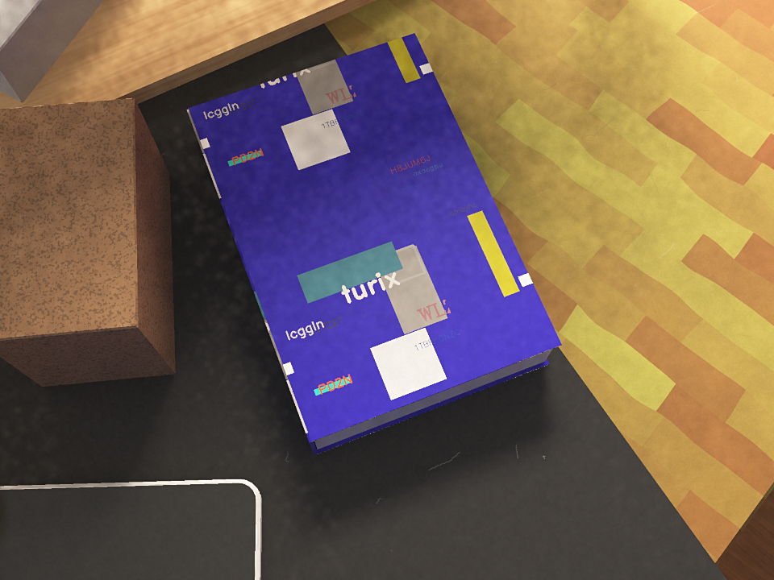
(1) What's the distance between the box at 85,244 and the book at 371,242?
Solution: 0.131 m
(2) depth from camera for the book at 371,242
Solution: 0.454 m
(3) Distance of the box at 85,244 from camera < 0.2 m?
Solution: no
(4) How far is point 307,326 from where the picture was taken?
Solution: 0.440 m
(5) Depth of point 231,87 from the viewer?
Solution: 0.522 m
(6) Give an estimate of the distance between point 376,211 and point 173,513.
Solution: 0.170 m
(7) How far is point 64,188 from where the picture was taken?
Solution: 0.414 m
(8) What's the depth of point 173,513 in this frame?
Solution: 0.437 m
